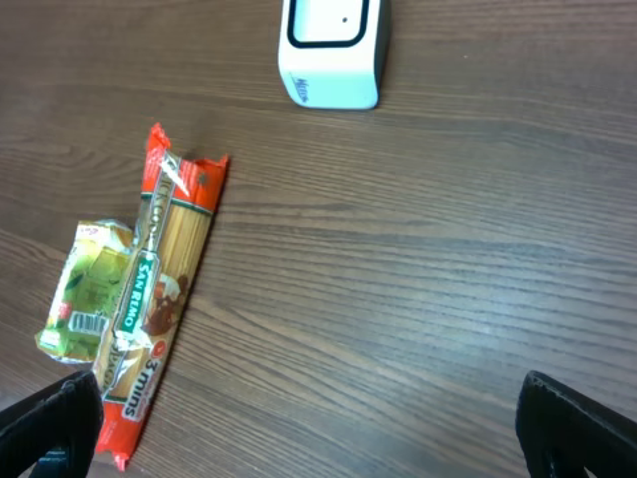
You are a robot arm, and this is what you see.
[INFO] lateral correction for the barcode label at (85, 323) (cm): left: 20.7
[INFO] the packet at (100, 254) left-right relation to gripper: left
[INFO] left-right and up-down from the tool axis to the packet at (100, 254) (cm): left: 20.0, down: 11.4
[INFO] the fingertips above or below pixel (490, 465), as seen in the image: above
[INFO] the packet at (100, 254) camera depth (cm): 41.0
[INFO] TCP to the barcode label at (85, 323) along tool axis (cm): 25.5
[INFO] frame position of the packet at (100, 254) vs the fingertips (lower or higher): higher
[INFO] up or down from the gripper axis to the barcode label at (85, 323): down
